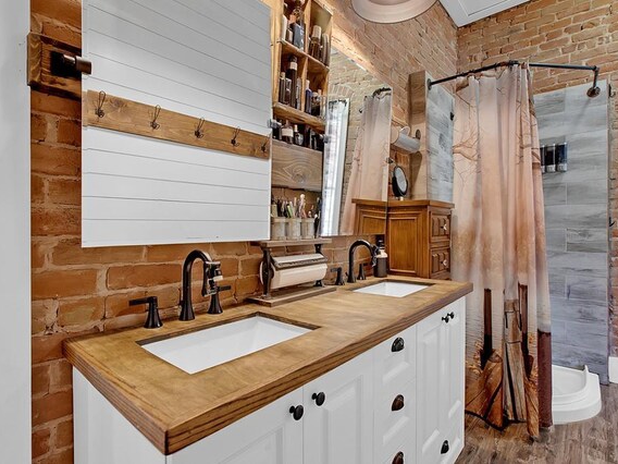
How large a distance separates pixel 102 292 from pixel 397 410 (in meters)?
1.04

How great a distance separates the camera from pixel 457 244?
2446 mm

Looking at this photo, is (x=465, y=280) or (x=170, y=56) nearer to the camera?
(x=170, y=56)

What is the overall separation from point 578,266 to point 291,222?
270cm

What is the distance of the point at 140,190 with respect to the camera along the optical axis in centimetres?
104

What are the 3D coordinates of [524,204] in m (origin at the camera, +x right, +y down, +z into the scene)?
(1.34, -0.17, 2.15)

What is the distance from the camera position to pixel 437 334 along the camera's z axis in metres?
1.54

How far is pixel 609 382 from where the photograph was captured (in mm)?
2788

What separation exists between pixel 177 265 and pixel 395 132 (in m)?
1.79

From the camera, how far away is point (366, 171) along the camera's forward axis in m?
2.16

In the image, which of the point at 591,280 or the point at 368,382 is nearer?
the point at 368,382

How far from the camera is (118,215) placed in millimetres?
998

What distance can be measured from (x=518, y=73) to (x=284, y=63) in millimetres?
1635

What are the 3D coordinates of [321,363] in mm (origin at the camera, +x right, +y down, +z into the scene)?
(30, 313, 830)

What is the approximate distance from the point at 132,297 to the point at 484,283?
6.99 ft

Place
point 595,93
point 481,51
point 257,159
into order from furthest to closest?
point 481,51
point 595,93
point 257,159

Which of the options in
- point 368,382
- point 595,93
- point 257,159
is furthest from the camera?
point 595,93

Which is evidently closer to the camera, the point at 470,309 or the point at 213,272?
the point at 213,272

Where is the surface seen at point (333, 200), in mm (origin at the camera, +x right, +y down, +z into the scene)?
(134, -171, 1912)

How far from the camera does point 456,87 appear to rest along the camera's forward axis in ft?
8.15

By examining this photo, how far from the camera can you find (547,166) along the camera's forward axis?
9.83ft

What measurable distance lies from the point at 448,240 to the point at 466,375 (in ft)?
2.99

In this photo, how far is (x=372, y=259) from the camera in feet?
6.42
